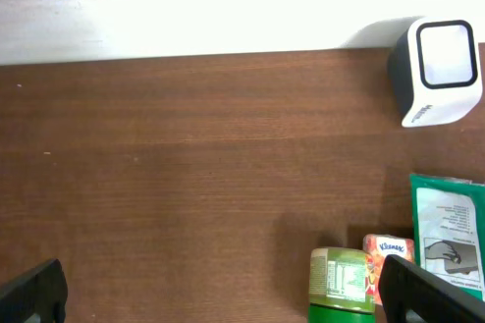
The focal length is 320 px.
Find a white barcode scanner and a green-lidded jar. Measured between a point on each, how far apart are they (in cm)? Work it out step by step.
White barcode scanner: at (434, 68), depth: about 39.9 cm
Green-lidded jar: at (343, 266), depth: about 32.7 cm
Gap in the image plane: about 26.8 cm
Depth gap = 39.9 - 32.7 = 7.2 cm
Distance = sqrt(gap in the image plane^2 + depth gap^2) = sqrt(26.8^2 + 7.2^2) = 27.8 cm
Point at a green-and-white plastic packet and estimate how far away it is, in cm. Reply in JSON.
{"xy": [475, 239], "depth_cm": 34.9}
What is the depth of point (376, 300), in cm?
35.7
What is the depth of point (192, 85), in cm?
47.9
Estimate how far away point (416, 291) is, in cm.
7.8
